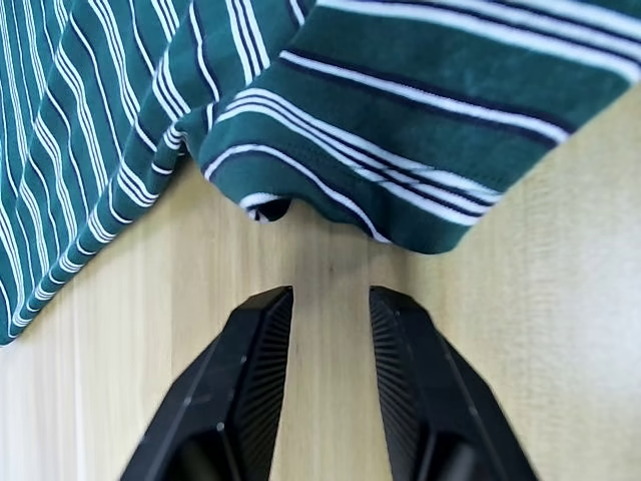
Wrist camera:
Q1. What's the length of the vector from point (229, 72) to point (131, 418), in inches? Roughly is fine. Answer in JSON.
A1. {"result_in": 7}

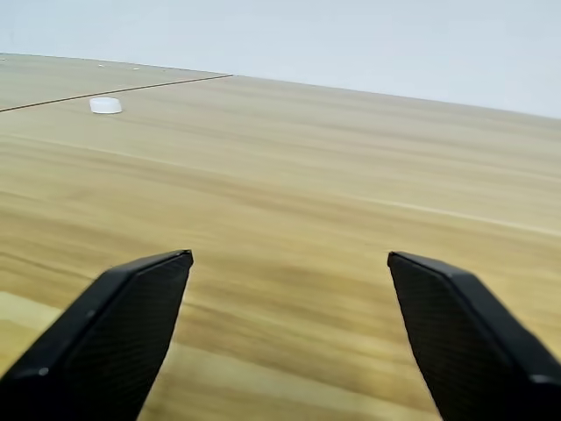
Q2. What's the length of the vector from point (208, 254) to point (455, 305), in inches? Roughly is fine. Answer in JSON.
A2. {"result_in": 4}

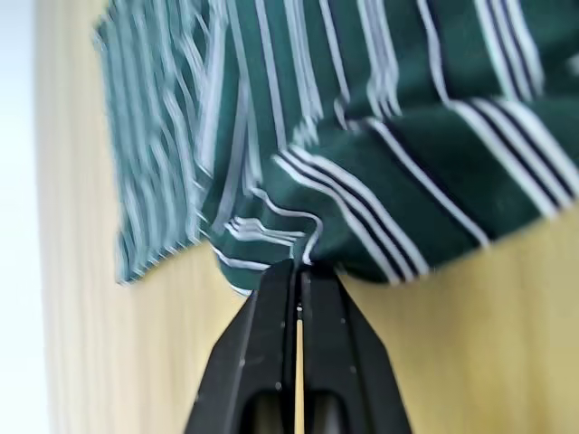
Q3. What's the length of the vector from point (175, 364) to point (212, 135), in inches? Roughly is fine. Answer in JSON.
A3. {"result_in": 7}

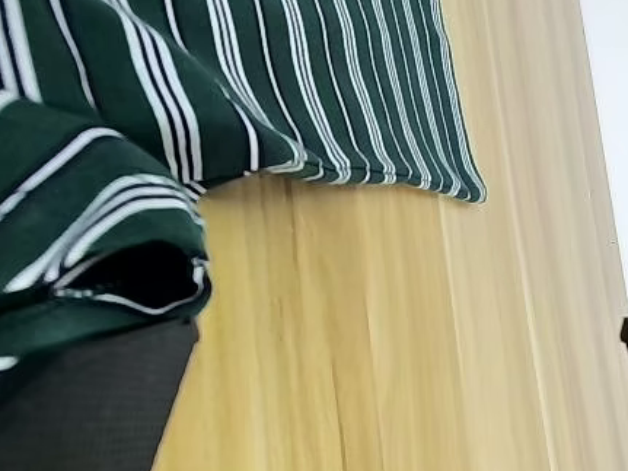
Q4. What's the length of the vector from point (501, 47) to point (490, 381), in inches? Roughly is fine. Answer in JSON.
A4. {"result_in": 12}

